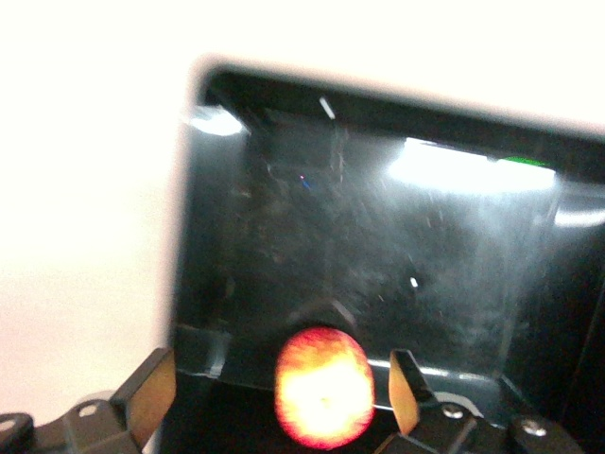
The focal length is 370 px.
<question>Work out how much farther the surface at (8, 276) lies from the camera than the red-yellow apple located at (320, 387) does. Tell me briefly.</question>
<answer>Just about 60 mm.</answer>
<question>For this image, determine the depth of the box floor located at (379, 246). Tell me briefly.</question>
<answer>About 272 mm from the camera.</answer>
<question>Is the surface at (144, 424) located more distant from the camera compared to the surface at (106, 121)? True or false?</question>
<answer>False</answer>
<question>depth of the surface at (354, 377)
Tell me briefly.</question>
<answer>230 mm from the camera.</answer>
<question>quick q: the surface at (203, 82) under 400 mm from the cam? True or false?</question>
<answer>True</answer>
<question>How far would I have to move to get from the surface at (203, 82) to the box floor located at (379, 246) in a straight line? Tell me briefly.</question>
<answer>Around 163 mm.</answer>
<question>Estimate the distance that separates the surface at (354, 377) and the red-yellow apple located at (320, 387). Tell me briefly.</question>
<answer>approx 22 mm</answer>
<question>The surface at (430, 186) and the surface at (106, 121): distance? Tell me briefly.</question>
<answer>About 239 mm, straight-line.</answer>
